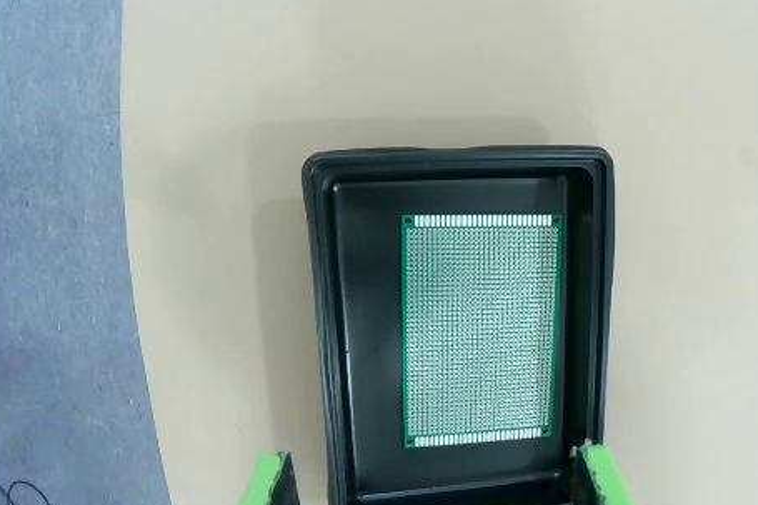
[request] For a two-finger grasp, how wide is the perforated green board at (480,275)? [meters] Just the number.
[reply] 0.078
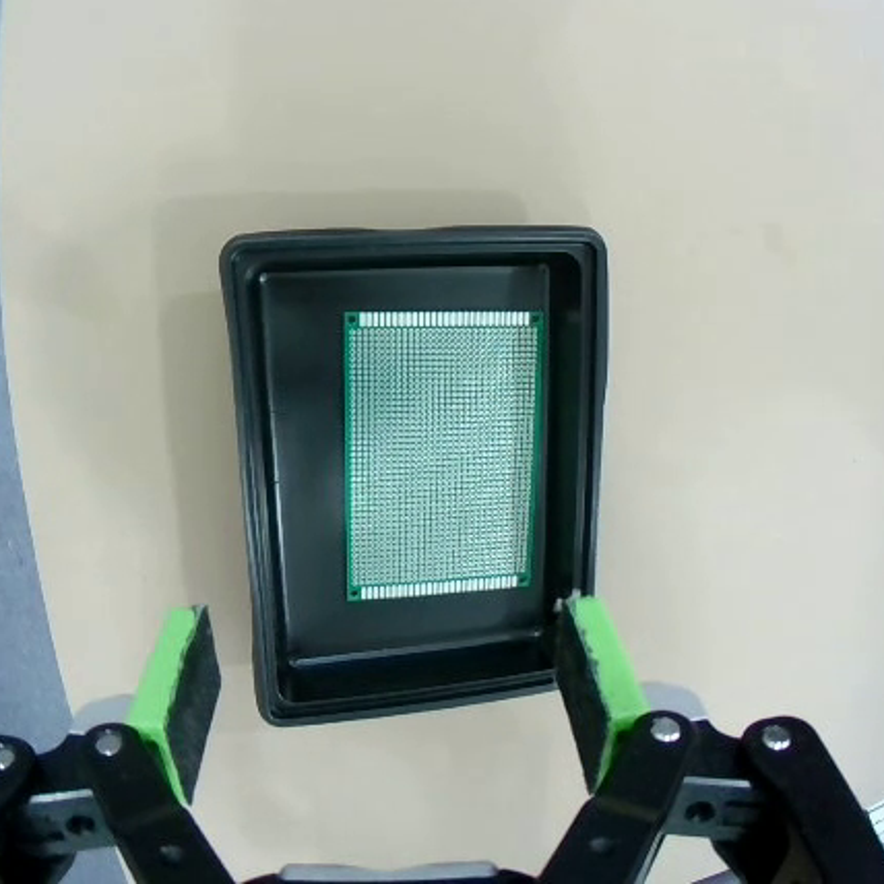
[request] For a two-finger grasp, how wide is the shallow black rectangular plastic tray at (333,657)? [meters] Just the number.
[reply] 0.134
